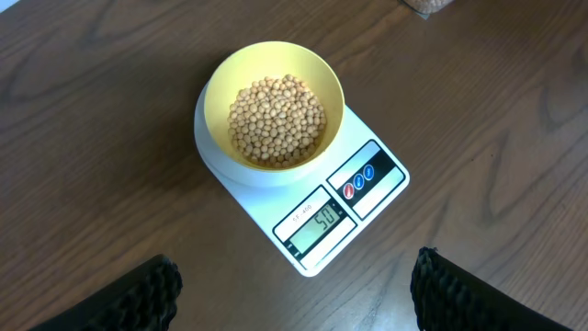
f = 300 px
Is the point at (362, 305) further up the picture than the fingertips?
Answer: no
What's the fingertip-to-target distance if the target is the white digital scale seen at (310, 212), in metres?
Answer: about 0.20 m
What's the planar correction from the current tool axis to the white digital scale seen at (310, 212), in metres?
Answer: right 0.01 m / down 0.10 m
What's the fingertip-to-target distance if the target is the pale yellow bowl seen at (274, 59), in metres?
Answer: about 0.23 m
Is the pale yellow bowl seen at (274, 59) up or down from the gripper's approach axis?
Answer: up
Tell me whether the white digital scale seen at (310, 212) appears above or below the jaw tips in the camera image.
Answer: above
